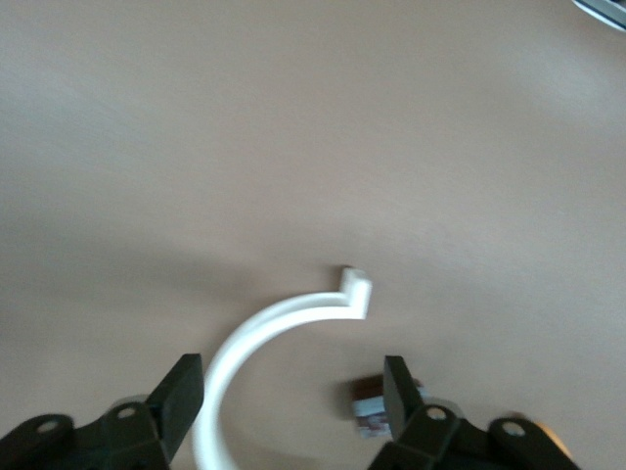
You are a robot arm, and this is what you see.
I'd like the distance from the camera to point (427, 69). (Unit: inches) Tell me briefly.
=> The depth is 9.5 in.
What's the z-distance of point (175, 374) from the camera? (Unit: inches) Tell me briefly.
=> The camera is 5.3 in from point (175, 374).
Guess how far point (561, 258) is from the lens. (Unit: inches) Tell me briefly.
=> That's 10.8 in.
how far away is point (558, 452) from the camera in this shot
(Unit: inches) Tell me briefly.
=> Somewhere near 3.7 in.
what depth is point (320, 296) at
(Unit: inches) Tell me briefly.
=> 9.6 in or so.
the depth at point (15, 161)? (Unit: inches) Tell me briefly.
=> The camera is 8.3 in from point (15, 161).
